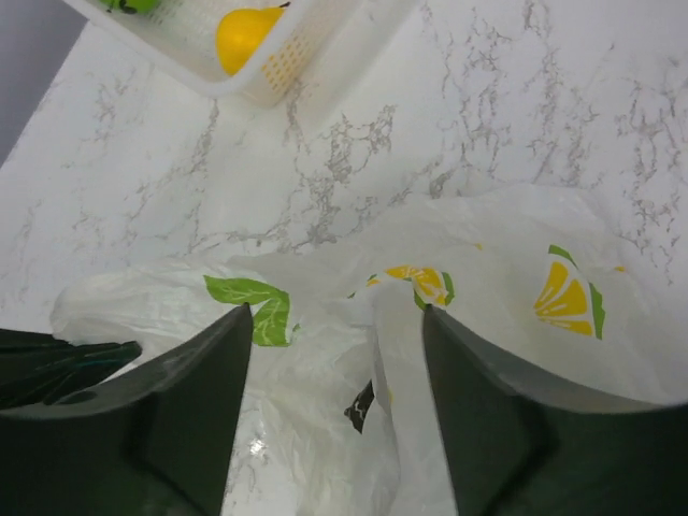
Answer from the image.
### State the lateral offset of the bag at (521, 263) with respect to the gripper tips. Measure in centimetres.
Right 15.5 centimetres.

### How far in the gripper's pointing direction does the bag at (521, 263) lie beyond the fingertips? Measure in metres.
0.145 metres.

